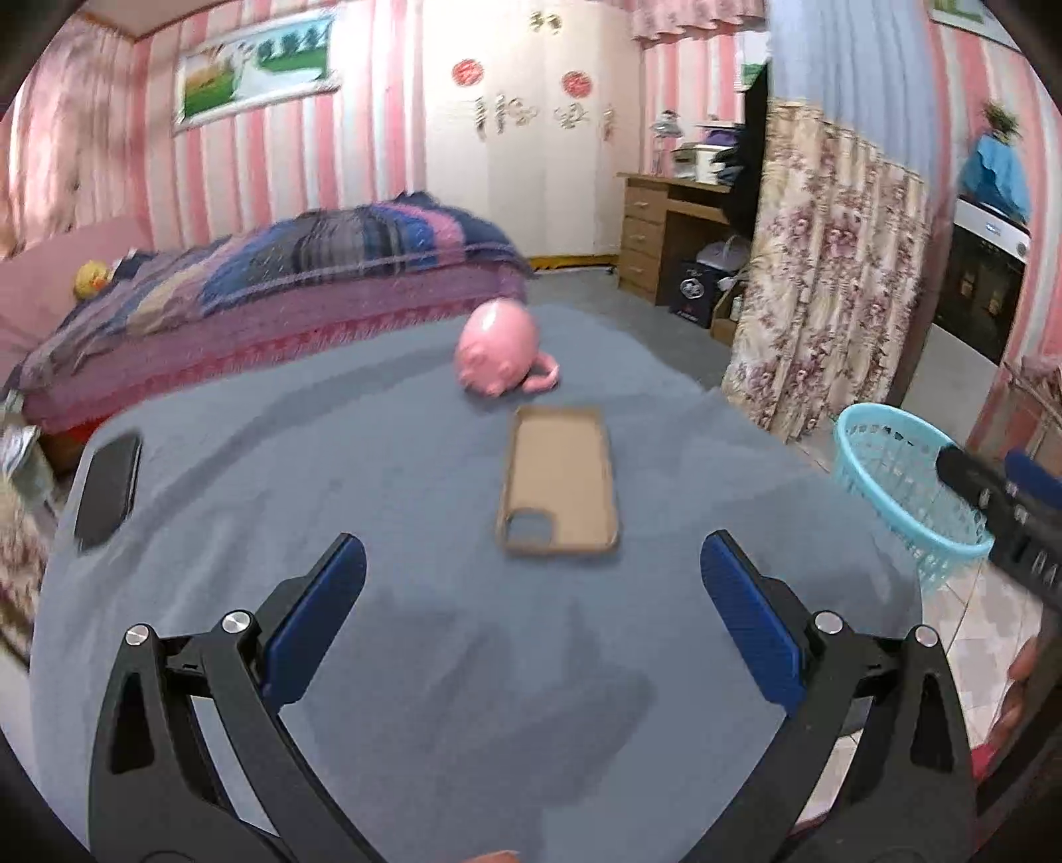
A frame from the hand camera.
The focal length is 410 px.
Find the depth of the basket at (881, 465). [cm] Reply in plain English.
The basket at (881, 465) sits 40.5 centimeters from the camera.
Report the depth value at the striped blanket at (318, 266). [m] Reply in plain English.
Relative to the camera, the striped blanket at (318, 266) sits at a depth of 1.022 meters.
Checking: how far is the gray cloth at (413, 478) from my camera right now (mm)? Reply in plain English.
The gray cloth at (413, 478) is at a depth of 298 millimeters.
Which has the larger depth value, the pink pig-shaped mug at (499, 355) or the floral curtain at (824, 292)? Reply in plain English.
Looking at the pink pig-shaped mug at (499, 355) and the floral curtain at (824, 292), the one further back is the floral curtain.
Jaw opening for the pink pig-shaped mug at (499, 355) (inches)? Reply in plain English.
A grasp on the pink pig-shaped mug at (499, 355) requires a jaw opening of about 3.2 inches.
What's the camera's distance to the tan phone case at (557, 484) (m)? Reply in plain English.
The tan phone case at (557, 484) lies at roughly 0.293 meters from the camera.
